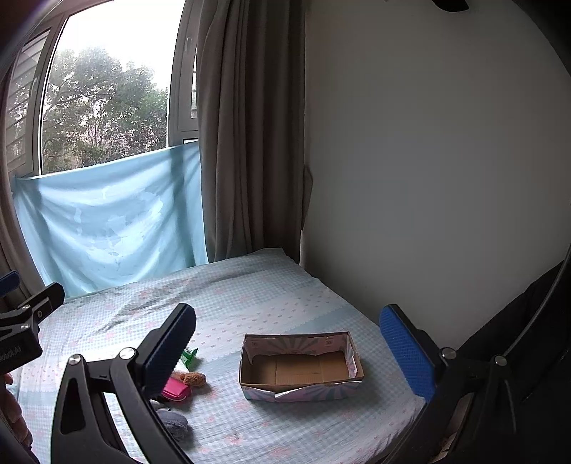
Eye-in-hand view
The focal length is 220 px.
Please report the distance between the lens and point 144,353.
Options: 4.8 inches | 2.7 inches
2.7 inches

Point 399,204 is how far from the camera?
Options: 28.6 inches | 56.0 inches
28.6 inches

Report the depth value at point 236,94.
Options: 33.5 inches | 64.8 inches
33.5 inches

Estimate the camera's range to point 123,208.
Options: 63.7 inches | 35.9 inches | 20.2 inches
35.9 inches

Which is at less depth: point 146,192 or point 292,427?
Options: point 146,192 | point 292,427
point 292,427

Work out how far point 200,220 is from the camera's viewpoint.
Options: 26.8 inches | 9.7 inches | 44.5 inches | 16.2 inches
44.5 inches

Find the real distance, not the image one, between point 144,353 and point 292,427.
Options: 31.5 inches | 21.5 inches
21.5 inches

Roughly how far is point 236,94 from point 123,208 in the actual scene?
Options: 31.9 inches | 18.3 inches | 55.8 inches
31.9 inches

